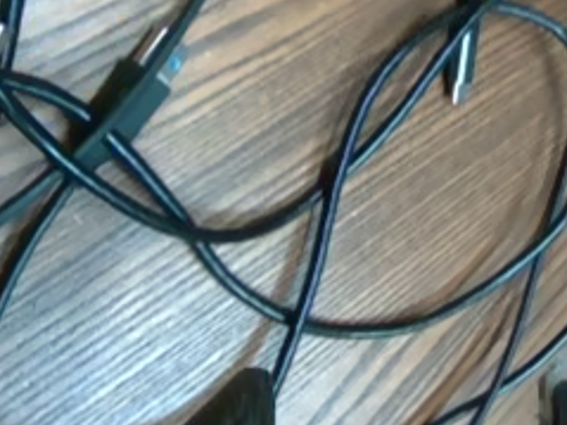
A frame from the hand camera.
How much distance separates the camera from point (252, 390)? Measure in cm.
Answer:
8.9 centimetres
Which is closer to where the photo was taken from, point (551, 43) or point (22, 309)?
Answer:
point (22, 309)
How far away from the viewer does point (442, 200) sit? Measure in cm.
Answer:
28.8 centimetres
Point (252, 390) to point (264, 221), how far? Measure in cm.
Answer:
16.7 centimetres
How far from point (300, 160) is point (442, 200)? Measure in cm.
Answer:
6.4 centimetres
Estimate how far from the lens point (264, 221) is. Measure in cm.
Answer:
25.5 centimetres
